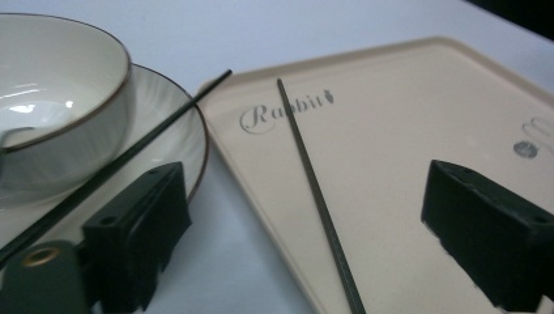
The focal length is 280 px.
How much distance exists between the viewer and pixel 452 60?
364mm

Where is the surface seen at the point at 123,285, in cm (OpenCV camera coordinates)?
(-3.4, 2.9, 6.2)

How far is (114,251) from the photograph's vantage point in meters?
0.061

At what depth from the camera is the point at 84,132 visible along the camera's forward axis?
11.7 centimetres

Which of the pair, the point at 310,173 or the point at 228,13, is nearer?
the point at 310,173

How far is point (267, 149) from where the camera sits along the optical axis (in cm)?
21.6

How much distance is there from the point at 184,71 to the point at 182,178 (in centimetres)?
20.5

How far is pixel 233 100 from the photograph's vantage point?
9.77 inches

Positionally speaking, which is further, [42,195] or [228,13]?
[228,13]

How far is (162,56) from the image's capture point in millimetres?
276

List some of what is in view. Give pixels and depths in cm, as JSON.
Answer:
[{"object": "glossy glazed bowl", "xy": [59, 98], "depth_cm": 16.8}]

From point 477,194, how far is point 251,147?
16.1 centimetres

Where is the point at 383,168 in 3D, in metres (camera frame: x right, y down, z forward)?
(0.083, 0.009, 0.223)

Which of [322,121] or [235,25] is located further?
[235,25]

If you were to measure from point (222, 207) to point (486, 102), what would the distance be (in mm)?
310

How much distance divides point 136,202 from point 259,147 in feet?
0.495

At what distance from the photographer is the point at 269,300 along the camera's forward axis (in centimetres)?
15.0

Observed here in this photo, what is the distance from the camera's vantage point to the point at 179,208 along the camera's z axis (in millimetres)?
87
